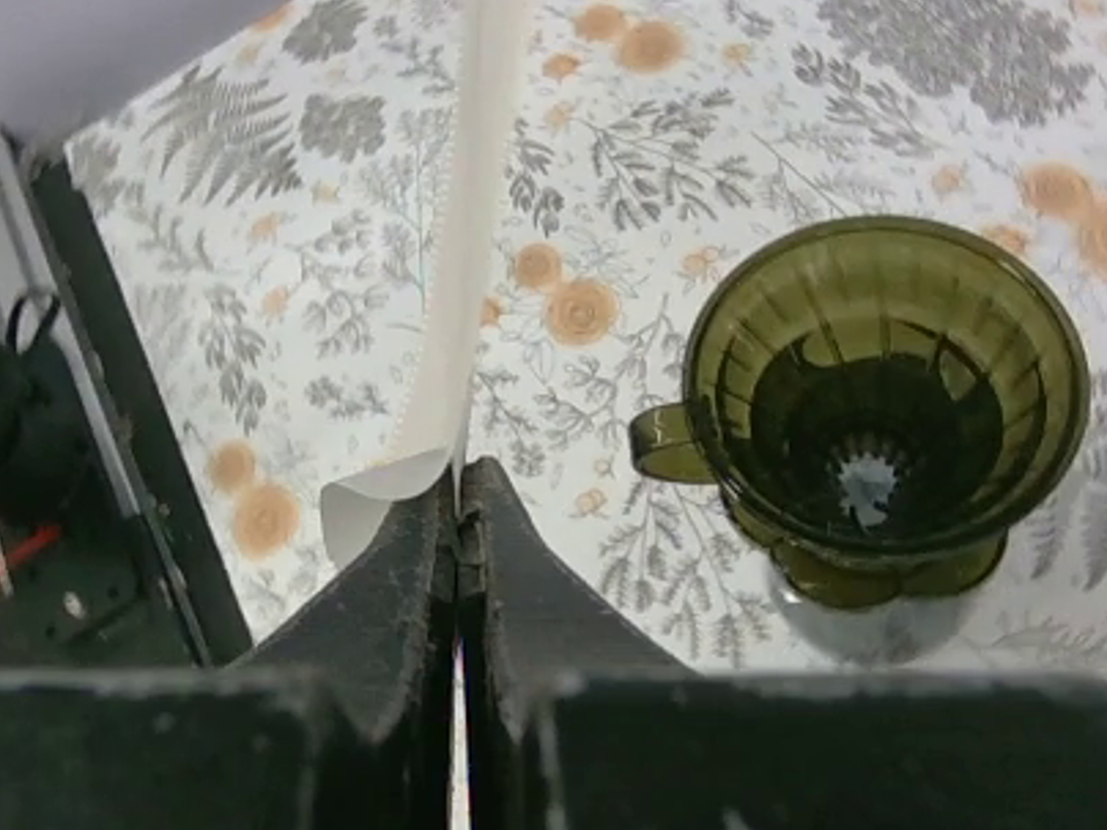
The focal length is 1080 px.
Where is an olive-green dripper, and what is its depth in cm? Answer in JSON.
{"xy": [880, 412], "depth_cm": 35.5}
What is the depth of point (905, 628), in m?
0.454
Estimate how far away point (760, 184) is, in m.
0.577
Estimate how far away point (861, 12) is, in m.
0.608
